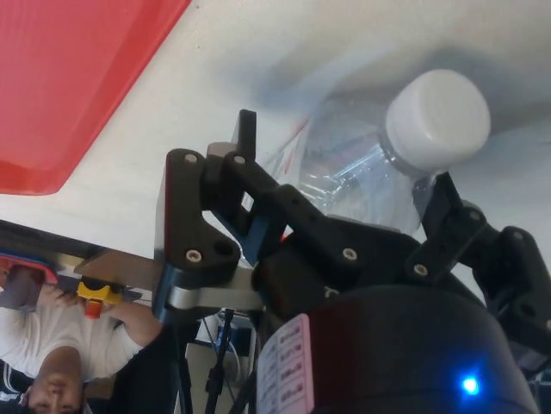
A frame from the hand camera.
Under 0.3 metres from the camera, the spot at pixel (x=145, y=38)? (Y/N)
Y
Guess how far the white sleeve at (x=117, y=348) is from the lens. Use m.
1.888
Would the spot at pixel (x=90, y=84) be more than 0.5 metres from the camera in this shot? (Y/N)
N
